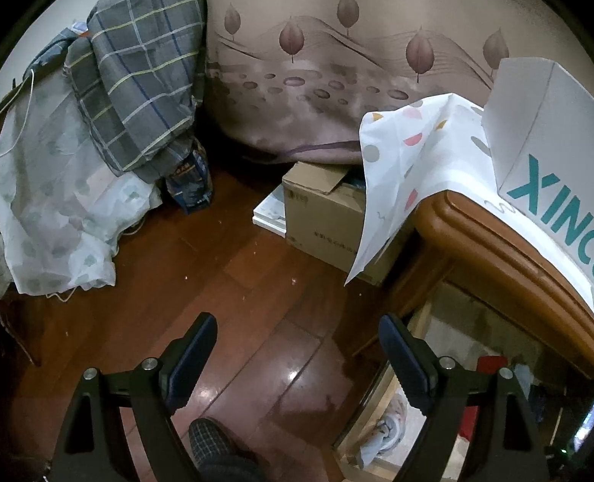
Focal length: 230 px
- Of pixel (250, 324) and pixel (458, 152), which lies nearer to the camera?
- pixel (458, 152)
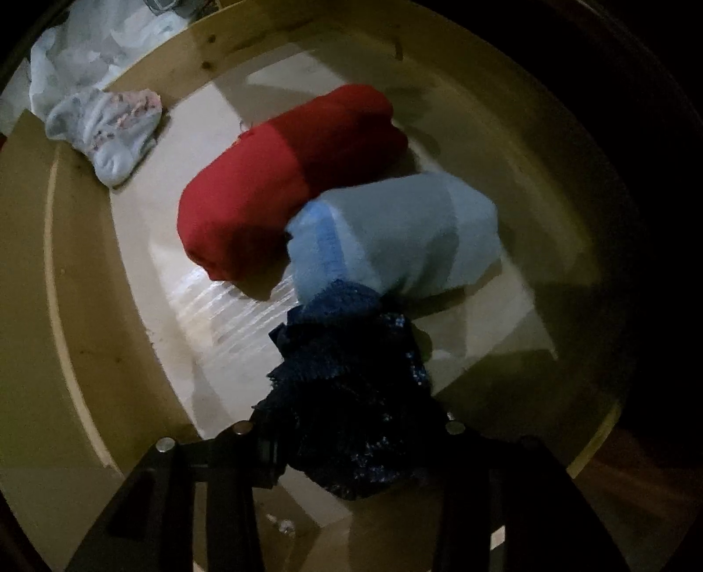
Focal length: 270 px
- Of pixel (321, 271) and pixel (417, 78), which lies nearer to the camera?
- pixel (321, 271)
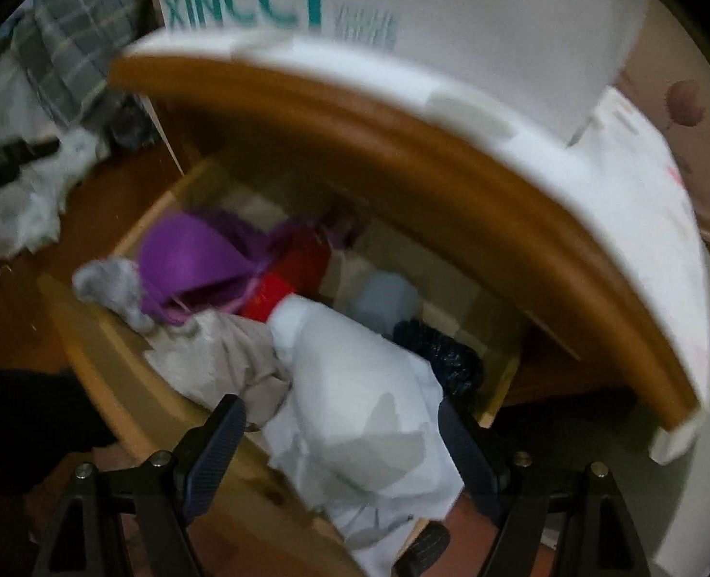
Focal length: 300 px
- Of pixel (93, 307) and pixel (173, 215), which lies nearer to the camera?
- pixel (93, 307)
